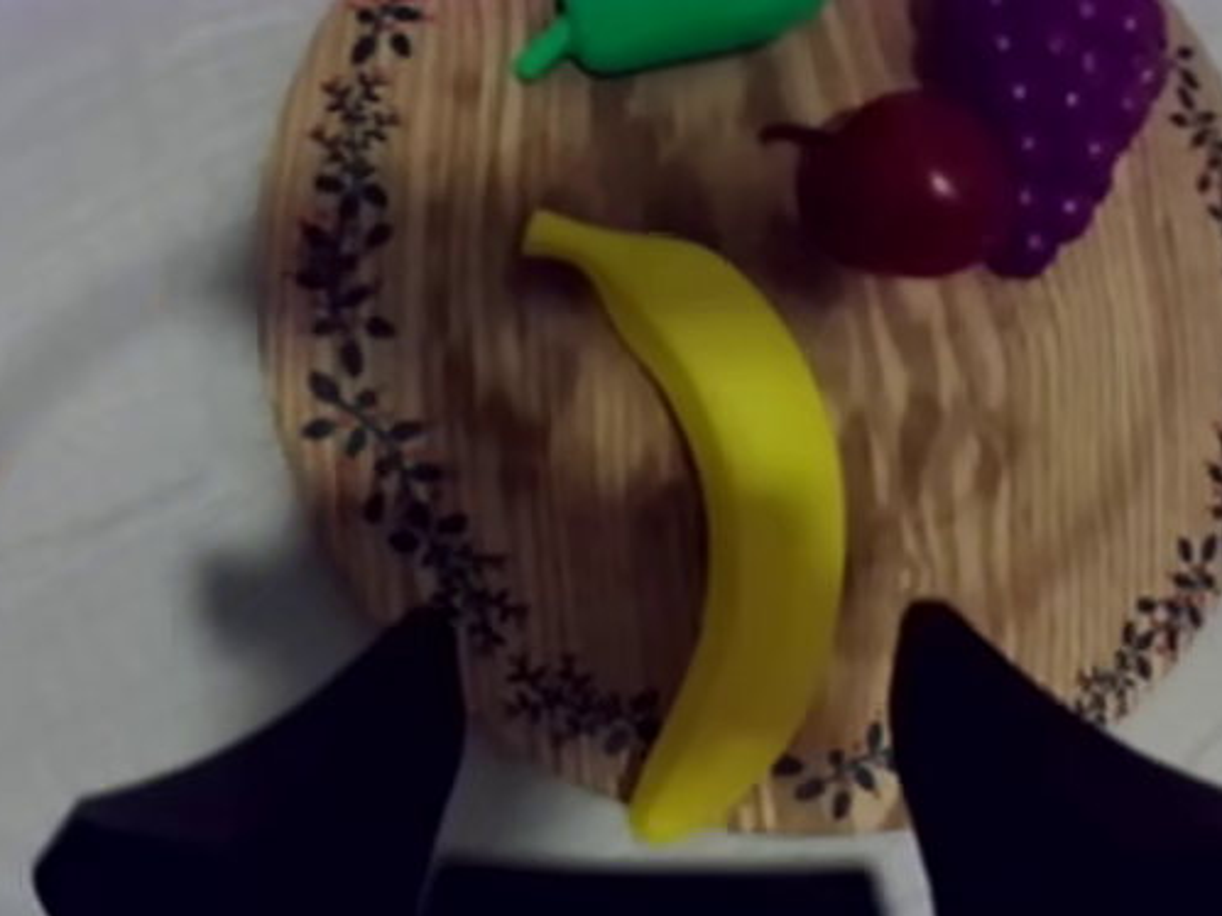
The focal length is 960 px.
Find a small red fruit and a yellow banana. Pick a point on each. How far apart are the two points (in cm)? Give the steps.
Small red fruit: pixel (907, 182), depth ≈ 20.9 cm
Yellow banana: pixel (748, 491), depth ≈ 20.2 cm
Difference across the image ≈ 7.9 cm
Depth difference = 20.9 - 20.2 = 0.7 cm
Distance = √(difference across the image² + depth difference²) = √(7.9² + 0.7²) = 7.9 cm
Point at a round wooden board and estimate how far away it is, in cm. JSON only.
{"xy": [1044, 466], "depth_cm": 25.6}
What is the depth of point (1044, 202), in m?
0.23
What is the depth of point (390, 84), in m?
0.21
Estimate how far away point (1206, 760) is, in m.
0.28
